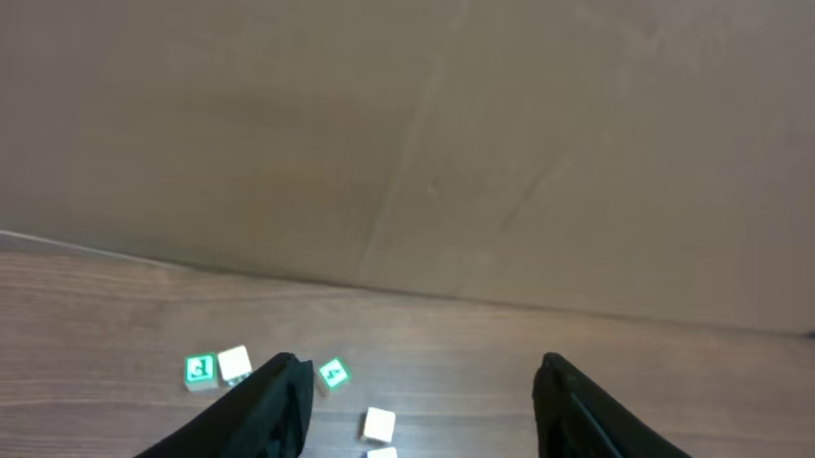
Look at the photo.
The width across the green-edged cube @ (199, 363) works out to 3 centimetres.
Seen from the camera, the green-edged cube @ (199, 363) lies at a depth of 45 centimetres.
